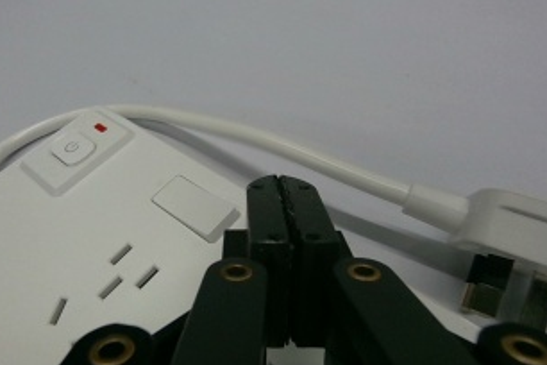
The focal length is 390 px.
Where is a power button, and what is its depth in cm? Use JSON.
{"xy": [72, 147], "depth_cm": 15.0}
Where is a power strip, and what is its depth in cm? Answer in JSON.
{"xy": [75, 249], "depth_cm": 12.2}
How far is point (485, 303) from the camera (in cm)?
10.9
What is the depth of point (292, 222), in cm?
8.5
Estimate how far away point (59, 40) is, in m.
0.26
